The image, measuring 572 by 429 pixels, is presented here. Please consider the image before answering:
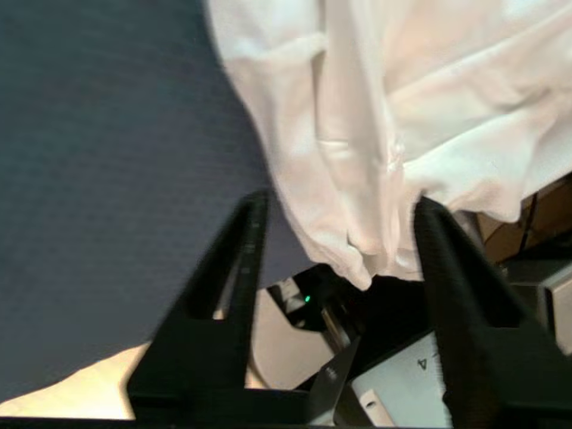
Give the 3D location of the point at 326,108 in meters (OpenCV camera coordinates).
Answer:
(0.019, -0.049, 0.178)

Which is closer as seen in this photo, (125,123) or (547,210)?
(125,123)

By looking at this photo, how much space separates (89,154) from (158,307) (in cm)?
11.0

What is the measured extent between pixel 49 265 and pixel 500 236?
1.324 ft

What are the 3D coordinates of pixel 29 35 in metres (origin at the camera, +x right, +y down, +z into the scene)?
(-0.103, -0.072, 0.163)

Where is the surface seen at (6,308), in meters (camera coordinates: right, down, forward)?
(-0.151, 0.051, 0.218)

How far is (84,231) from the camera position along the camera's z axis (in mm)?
210

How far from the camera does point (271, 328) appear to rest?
698 mm

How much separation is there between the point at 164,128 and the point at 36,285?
0.113 metres

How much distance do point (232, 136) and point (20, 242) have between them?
118mm

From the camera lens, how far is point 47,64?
0.170 meters

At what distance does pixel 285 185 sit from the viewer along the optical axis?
18.6 centimetres

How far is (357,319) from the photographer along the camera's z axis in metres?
0.460

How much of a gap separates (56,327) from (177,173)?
0.399 feet

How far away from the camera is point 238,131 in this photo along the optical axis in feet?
0.664

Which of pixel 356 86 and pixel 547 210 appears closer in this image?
pixel 356 86

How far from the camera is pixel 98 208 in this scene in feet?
0.674

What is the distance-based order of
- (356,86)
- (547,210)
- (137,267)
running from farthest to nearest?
(547,210) → (137,267) → (356,86)

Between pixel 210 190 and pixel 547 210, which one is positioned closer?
pixel 210 190

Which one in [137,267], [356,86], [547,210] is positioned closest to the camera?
[356,86]

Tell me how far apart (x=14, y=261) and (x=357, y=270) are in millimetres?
179

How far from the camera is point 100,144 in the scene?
0.627ft

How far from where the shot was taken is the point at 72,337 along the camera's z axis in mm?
244
